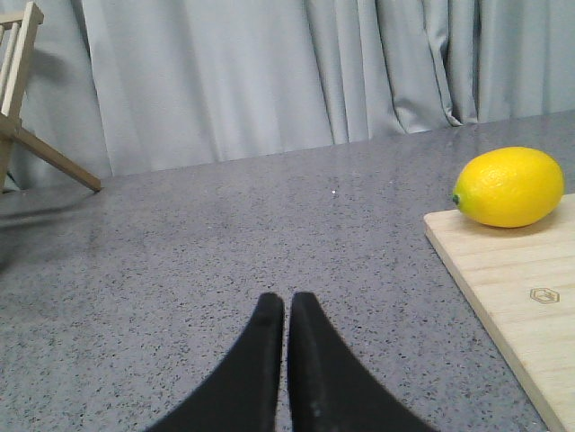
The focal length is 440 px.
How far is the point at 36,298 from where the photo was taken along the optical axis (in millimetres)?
432

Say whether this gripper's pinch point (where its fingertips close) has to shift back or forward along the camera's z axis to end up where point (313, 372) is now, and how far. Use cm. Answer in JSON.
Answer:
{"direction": "back", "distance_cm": 3.9}

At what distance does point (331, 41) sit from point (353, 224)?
0.345 m

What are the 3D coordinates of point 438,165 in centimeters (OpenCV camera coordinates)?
(19.9, -4.3, 58.6)

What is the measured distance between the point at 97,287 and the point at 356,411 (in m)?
0.418

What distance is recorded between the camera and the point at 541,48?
0.701 m

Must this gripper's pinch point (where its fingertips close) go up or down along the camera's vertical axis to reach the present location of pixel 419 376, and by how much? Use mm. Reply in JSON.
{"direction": "down", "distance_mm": 76}

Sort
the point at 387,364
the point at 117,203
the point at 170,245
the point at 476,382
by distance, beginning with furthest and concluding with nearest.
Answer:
1. the point at 117,203
2. the point at 170,245
3. the point at 387,364
4. the point at 476,382

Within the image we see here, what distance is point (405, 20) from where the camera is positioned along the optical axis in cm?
64.9

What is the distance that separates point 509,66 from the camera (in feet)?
2.295

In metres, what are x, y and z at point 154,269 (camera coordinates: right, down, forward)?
(-0.133, 0.072, 0.446)

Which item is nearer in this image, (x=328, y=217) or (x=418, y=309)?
(x=418, y=309)

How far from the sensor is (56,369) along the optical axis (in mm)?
332

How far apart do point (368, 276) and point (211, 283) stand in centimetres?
14.2

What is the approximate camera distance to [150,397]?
0.291m

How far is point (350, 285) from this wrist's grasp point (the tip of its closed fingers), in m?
0.259

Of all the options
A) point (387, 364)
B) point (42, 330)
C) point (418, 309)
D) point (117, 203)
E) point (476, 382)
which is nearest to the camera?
point (476, 382)

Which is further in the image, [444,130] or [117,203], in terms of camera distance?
[444,130]

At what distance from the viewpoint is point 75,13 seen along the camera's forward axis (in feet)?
2.158

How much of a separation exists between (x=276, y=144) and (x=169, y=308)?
1.361 feet

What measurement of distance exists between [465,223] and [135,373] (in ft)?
0.958

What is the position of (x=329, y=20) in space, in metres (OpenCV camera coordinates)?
(0.062, -0.268, 0.673)

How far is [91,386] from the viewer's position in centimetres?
30.9

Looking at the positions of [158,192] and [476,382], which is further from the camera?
[158,192]

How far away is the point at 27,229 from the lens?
60.5 centimetres

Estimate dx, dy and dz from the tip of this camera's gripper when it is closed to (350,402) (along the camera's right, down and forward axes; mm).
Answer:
(10, -2, -48)

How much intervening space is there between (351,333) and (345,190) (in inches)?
10.38
